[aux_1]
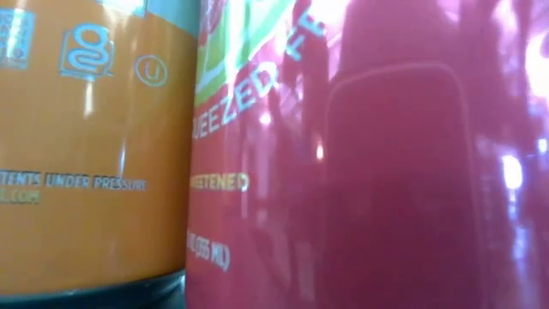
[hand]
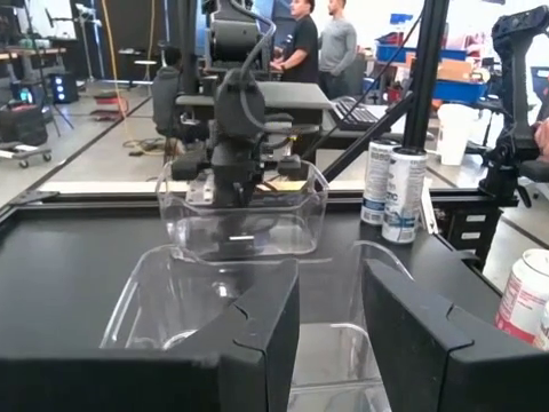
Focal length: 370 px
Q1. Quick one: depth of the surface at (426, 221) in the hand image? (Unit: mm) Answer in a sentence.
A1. The surface at (426, 221) in the hand image sits 672 mm from the camera.

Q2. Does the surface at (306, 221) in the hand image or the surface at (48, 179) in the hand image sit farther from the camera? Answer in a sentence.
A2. Between the surface at (48, 179) in the hand image and the surface at (306, 221) in the hand image, the one that lies farther from the camera is the surface at (48, 179) in the hand image.

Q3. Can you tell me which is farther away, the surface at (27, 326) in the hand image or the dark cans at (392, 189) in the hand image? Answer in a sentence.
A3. Between the surface at (27, 326) in the hand image and the dark cans at (392, 189) in the hand image, the more distant from the lens is the dark cans at (392, 189) in the hand image.

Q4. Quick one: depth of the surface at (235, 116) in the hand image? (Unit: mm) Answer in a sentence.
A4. The surface at (235, 116) in the hand image has a depth from the camera of 430 mm.

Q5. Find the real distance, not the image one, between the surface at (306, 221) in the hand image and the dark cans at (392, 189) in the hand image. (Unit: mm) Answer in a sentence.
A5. The straight-line distance between the surface at (306, 221) in the hand image and the dark cans at (392, 189) in the hand image is 154 mm.

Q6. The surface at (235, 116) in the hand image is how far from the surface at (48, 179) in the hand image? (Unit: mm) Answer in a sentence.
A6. The distance separating the surface at (48, 179) in the hand image and the surface at (235, 116) in the hand image is roughly 3347 mm.

